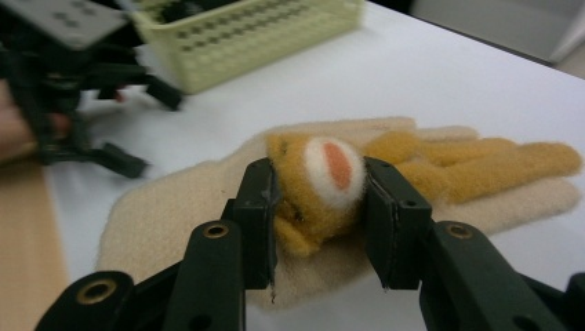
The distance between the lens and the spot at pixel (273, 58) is 37.7 cm.
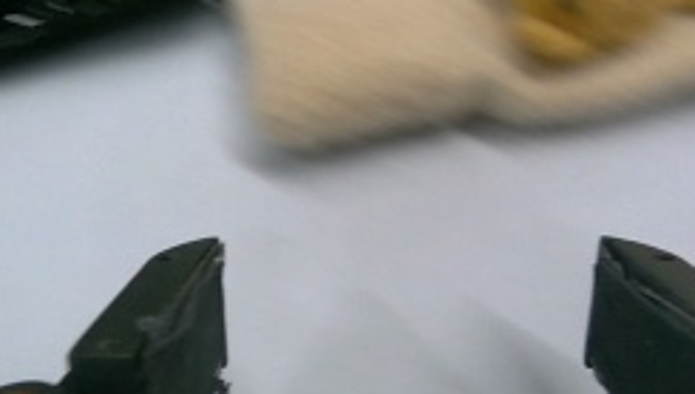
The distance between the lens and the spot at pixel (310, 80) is 13.8 cm.
